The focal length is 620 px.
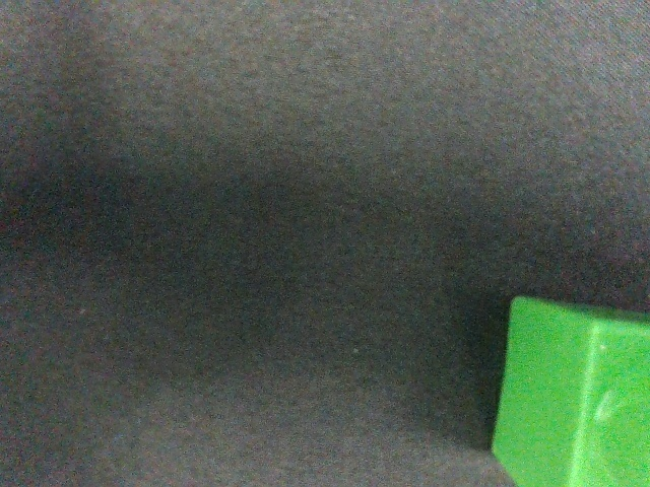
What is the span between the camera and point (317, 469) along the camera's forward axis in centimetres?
12.1

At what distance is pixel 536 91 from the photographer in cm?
12.0

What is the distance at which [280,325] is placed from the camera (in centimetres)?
12.1

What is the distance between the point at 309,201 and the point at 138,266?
3.6cm

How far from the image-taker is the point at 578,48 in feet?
0.393

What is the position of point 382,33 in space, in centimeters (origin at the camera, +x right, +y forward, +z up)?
(1.1, 12.1, 4.1)

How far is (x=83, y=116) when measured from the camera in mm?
122

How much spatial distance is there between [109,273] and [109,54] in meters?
0.043

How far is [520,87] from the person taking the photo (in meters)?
0.120

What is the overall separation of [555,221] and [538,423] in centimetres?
4.1

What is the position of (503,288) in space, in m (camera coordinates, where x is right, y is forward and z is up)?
(0.034, 0.120, -0.009)

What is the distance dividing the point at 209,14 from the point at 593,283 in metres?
0.091

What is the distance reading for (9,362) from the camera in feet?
0.403

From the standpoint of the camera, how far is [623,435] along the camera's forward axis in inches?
3.26

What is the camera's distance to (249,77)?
121 mm

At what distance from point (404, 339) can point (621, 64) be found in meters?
0.067

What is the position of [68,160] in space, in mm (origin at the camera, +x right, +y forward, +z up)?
(-51, 122, 16)
